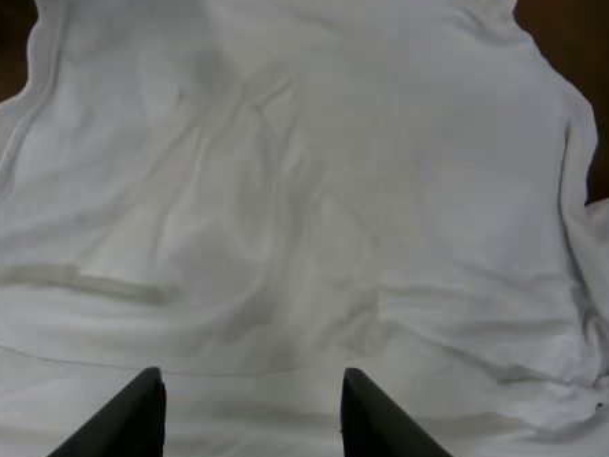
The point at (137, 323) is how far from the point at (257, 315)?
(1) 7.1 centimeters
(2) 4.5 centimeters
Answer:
1
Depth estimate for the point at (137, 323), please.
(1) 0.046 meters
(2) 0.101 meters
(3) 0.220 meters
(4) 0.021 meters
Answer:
3
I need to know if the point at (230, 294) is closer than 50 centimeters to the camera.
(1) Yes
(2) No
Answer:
1
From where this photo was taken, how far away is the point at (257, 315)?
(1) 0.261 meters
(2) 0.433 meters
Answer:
1
